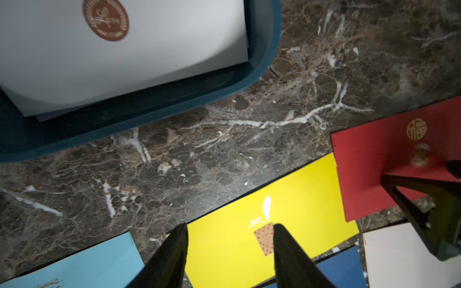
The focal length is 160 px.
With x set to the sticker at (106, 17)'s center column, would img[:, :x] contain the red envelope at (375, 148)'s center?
no
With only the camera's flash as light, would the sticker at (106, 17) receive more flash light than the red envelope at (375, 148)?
yes
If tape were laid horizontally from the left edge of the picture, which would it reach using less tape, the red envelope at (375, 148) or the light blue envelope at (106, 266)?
the light blue envelope
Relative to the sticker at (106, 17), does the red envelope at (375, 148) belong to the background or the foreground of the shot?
the background
